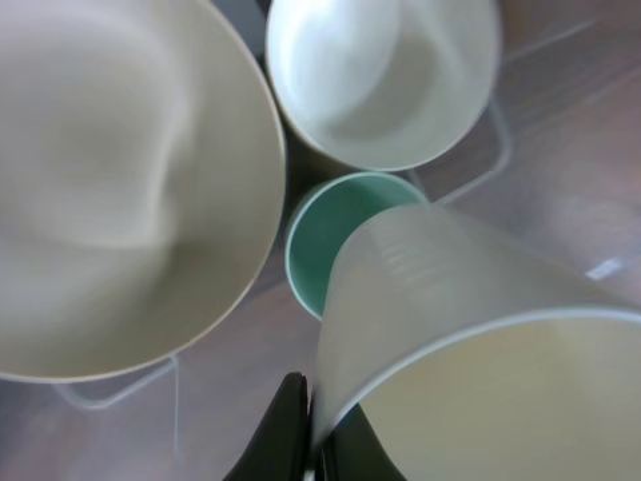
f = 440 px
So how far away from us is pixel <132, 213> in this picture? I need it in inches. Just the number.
9.9

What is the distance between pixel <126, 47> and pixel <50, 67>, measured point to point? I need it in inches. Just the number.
1.6

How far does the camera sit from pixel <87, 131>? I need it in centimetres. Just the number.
23.6

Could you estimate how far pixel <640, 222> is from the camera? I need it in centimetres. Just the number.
34.5

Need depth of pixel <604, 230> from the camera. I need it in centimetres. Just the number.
34.1

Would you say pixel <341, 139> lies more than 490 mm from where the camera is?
No

